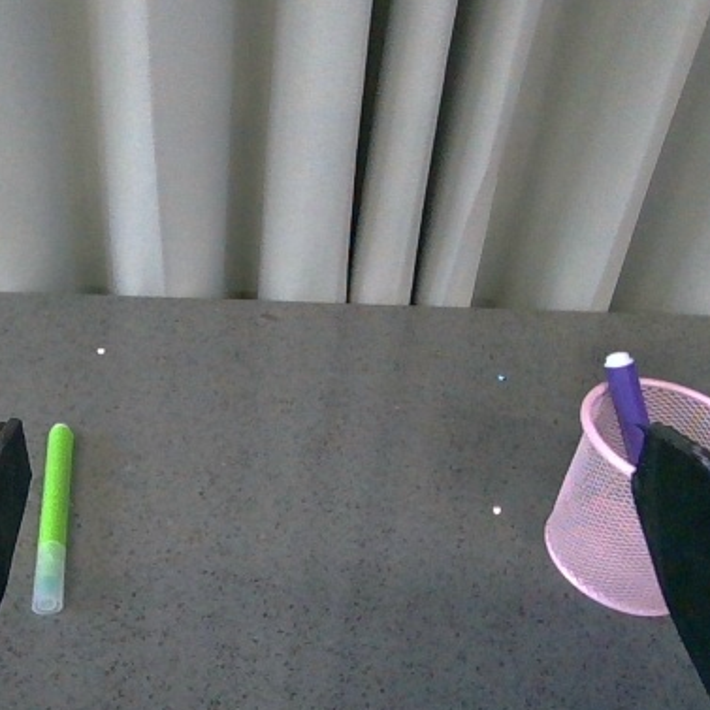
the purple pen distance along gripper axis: 9.7 inches
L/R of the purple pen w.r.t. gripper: Right
